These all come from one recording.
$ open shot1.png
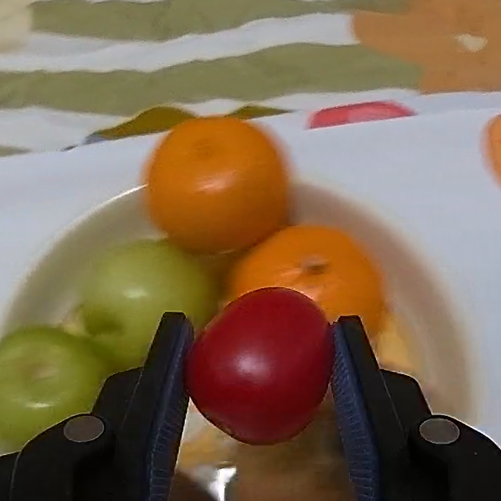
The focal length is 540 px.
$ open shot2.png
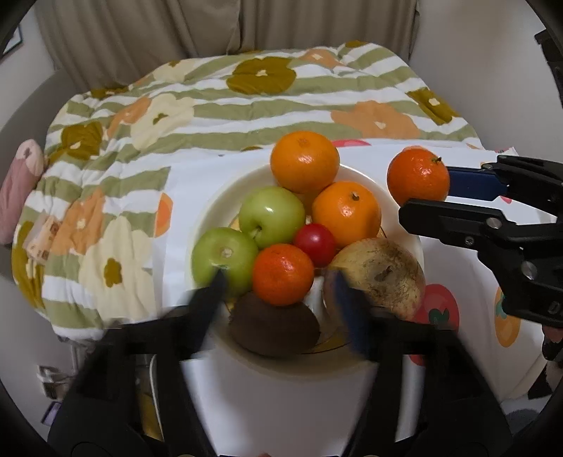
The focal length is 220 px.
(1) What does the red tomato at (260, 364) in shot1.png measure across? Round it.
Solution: From the image, the width of the red tomato at (260, 364) in shot1.png is estimated at 3 cm.
